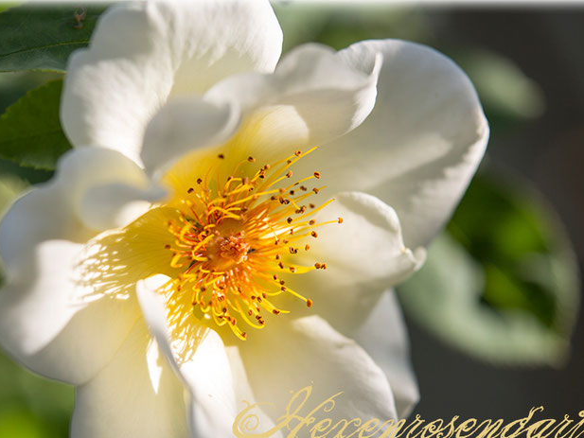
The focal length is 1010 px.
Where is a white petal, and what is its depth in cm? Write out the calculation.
Position in the image: (410, 136)
Opposite edges: (406, 242), (414, 43)
Apparent span = √((414 − 406)² + (242 − 43)²) = 199 px
True span ≈ 2.9 cm
Distance from the camera = focal length × true span / apparent span = 1010 × 2.9 / 199 = 14.7 cm
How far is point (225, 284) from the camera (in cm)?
14.9
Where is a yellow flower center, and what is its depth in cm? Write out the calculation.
Position in the image: (239, 243)
Opposite edges: (179, 324), (298, 150)
Apparent span = √((298 − 179)² + (324 − 150)²) = 211 px
True span ≈ 3.1 cm
Distance from the camera = focal length × true span / apparent span = 1010 × 3.1 / 211 = 14.8 cm
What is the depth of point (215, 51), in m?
0.134
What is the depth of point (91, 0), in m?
0.140
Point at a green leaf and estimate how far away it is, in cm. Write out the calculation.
Position in the image: (499, 279)
Opposite edges: (491, 179), (506, 362)
Apparent span = √((506 − 491)² + (362 − 179)²) = 184 px
True span ≈ 3.6 cm
Distance from the camera = focal length × true span / apparent span = 1010 × 3.6 / 184 = 19.8 cm
